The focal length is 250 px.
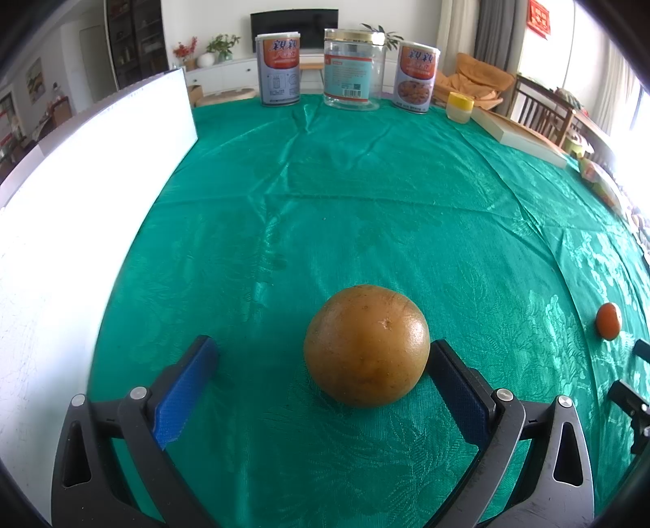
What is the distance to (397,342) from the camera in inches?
3.08

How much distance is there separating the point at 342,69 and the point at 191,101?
2.464 meters

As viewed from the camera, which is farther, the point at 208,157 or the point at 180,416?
the point at 208,157

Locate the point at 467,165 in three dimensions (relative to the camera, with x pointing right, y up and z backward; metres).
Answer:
(0.163, 0.116, -0.229)

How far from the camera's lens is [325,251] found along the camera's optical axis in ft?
0.486

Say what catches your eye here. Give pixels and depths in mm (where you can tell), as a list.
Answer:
- green tablecloth [325, 203]: 174 mm
- white board [81, 203]
- big brownish-yellow round fruit [366, 345]: 78 mm
- yellow-lidded cup [460, 106]: 305 mm
- flat box [524, 136]
- clear jar [354, 69]

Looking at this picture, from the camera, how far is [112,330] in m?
0.110

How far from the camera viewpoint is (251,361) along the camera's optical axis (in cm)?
10.9

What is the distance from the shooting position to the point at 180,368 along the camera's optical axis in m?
0.079

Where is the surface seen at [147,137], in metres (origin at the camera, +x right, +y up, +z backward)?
(-0.147, 0.111, -0.152)

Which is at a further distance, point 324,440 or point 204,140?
point 204,140

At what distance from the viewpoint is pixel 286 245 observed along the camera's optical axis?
0.494 ft

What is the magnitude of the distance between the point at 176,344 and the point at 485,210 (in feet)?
0.805

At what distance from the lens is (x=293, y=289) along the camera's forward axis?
5.21 inches

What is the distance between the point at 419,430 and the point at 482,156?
313mm

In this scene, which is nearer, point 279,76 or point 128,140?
point 128,140

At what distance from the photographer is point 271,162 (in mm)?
209

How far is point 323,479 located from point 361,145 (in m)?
0.268
